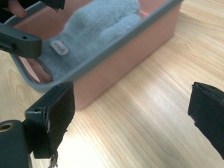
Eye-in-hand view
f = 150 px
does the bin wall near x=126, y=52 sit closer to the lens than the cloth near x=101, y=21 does yes
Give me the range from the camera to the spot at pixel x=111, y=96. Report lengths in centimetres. about 24.4 cm
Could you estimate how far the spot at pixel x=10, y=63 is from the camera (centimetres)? about 33.4 cm
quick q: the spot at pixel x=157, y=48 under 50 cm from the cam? yes
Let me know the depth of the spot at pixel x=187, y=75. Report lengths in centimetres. about 23.7 cm
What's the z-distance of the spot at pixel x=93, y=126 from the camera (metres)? about 0.224 m
